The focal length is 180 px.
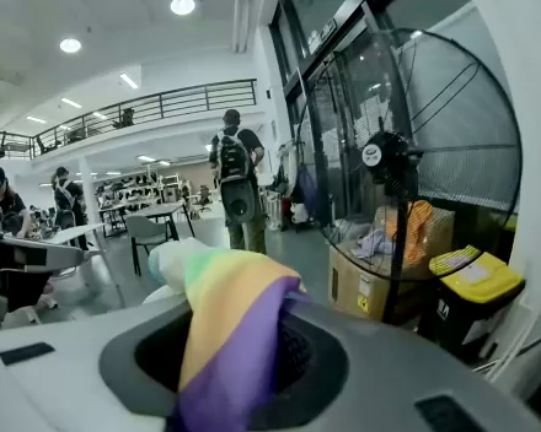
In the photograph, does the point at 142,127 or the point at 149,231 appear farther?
the point at 142,127

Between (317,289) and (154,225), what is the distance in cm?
173.3

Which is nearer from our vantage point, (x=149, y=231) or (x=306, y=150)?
(x=149, y=231)

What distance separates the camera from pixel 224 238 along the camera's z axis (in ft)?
10.57

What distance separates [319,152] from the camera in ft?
9.70

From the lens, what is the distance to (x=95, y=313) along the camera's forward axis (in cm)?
112.1

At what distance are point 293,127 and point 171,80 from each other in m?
3.80

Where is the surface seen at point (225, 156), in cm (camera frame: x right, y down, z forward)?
(-42.4, -58.4, 171.6)

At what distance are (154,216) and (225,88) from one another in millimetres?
4378

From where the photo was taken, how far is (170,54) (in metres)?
3.67

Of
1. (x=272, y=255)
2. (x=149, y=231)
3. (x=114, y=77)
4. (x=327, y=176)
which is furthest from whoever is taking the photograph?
(x=114, y=77)

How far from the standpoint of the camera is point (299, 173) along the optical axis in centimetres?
299.4

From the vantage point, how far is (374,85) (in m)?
1.57

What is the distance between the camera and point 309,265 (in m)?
2.07

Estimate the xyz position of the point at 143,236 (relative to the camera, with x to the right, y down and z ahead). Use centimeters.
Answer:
(-134.0, 23.7, 168.3)

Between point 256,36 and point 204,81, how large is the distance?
188.3cm

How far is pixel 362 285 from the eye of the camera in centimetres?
99.6

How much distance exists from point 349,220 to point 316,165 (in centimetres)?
165.7

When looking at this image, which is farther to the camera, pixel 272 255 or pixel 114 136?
pixel 114 136

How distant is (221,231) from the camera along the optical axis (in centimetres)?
366.0

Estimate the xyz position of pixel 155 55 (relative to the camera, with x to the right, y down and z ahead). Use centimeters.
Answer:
(-301.2, -458.5, 350.9)

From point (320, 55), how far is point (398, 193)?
2.60 metres

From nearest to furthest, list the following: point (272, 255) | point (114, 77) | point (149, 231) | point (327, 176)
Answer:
point (149, 231) → point (272, 255) → point (327, 176) → point (114, 77)
